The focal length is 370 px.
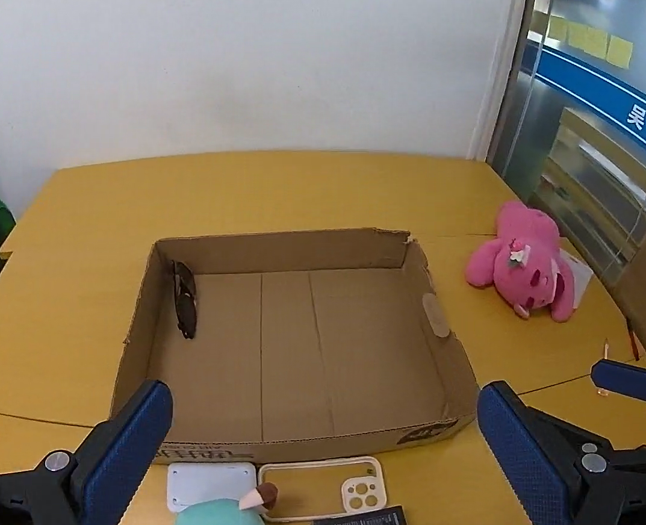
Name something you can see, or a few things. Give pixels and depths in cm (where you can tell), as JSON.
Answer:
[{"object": "clear phone case", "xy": [325, 486]}, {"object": "shallow cardboard box", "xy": [445, 401], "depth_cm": 46.0}, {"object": "pink plush bear", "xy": [524, 275], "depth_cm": 55.0}]

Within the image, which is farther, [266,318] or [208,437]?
[266,318]

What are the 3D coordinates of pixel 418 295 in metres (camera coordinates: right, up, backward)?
(0.153, -0.053, -0.580)

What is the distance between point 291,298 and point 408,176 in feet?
1.698

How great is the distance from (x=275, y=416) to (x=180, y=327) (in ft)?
0.634

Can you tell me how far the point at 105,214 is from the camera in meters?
0.723

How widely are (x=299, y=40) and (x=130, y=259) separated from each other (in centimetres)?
62.3

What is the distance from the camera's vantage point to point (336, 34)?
774 mm

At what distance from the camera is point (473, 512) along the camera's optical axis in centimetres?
34.6

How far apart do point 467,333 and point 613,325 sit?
0.367 meters

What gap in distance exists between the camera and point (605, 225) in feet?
2.244

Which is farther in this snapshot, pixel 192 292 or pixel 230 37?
pixel 230 37

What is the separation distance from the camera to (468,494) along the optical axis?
1.198ft

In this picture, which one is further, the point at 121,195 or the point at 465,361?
the point at 121,195

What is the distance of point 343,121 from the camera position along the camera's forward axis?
3.085ft

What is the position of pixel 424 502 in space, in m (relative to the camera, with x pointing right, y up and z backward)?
(0.120, -0.283, -0.360)

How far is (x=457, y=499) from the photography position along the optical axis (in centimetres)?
36.0

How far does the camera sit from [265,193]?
80.9 cm
